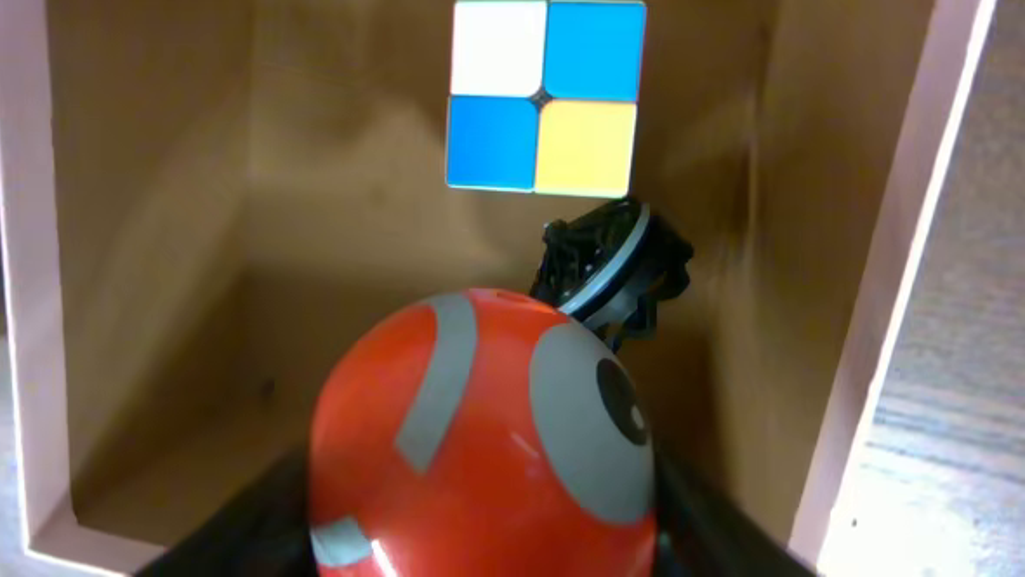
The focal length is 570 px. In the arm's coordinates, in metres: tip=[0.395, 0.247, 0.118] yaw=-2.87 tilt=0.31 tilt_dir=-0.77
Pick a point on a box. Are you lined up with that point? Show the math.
Box: at (235, 214)
Where the gripper would land: (517, 301)
Offset right in the picture ≈ -0.110 m
Offset up in the picture ≈ 0.032 m
Picture right, in the arm's axes = (cos(yaw), sin(yaw)) = (cos(-2.87), sin(-2.87)) = (-0.963, -0.268)
Picture up, in the arm's axes = (-sin(yaw), cos(yaw)) = (0.268, -0.963)
Move = offset right × picture right + offset up × picture up = -0.110 × (-0.963, -0.268) + 0.032 × (0.268, -0.963) = (0.115, -0.001) m
Target = tip + move = (0.395, 0.247) + (0.115, -0.001) = (0.510, 0.246) m
Distance to move = √(0.115² + (-0.001)²) = 0.115 m
Lined up (within 0.02 m)? 0.115 ≥ 0.02, so no
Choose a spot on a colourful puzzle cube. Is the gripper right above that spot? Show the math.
Colourful puzzle cube: at (548, 54)
Where the gripper would land: (517, 301)
Offset right in the picture ≈ 0.011 m
Offset up in the picture ≈ 0.079 m
Picture right, in the arm's axes = (cos(yaw), sin(yaw)) = (cos(-2.87), sin(-2.87)) = (-0.963, -0.268)
Picture up, in the arm's axes = (-sin(yaw), cos(yaw)) = (0.268, -0.963)
Move = offset right × picture right + offset up × picture up = 0.011 × (-0.963, -0.268) + 0.079 × (0.268, -0.963) = (0.011, -0.079) m
Target = tip + move = (0.395, 0.247) + (0.011, -0.079) = (0.406, 0.168) m
Distance to move = √(0.011² + (-0.079)²) = 0.080 m
Lined up (within 0.02 m)? 0.080 ≥ 0.02, so no
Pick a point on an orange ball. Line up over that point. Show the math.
Orange ball: at (482, 461)
Where the gripper would land: (517, 301)
Offset right in the picture ≈ 0.007 m (measured in the arm's xy plane; from this camera angle, the point appears left of the landing spot)
Offset up in the picture ≈ 0.017 m (measured in the arm's xy plane; from this camera angle, the point appears below the landing spot)
Picture right, in the arm's axes = (cos(yaw), sin(yaw)) = (cos(-2.87), sin(-2.87)) = (-0.963, -0.268)
Picture up, in the arm's axes = (-sin(yaw), cos(yaw)) = (0.268, -0.963)
Move = offset right × picture right + offset up × picture up = 0.007 × (-0.963, -0.268) + 0.017 × (0.268, -0.963) = (-0.002, -0.018) m
Target = tip + move = (0.395, 0.247) + (-0.002, -0.018) = (0.393, 0.229) m
Distance to move = √((-0.002)² + (-0.018)²) = 0.018 m
Lined up to begin with (within 0.02 m)? 0.018 < 0.02, so yes
